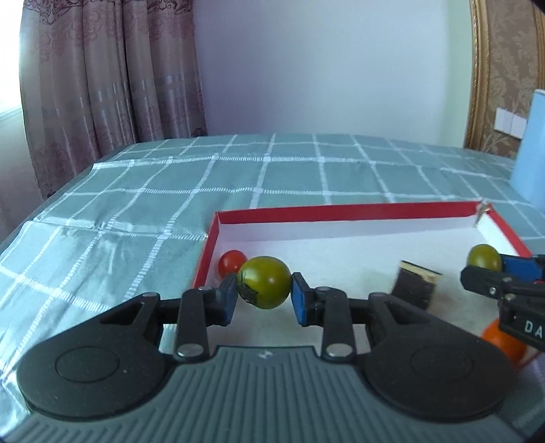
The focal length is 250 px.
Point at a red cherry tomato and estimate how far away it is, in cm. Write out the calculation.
Pixel: (232, 262)
Opposite edges: (217, 269), (245, 255)
Apparent span = √((245 - 217)² + (269 - 255)²) = 31 px
Actual span ≈ 2.6 cm
Distance from the camera = focal length · actual span / apparent span = 250 · 2.6 / 31 = 21.0 cm
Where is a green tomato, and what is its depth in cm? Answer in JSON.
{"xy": [265, 286], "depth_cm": 13.9}
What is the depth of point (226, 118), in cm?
122.8
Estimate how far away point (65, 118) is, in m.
0.615
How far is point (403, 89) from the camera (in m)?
0.856
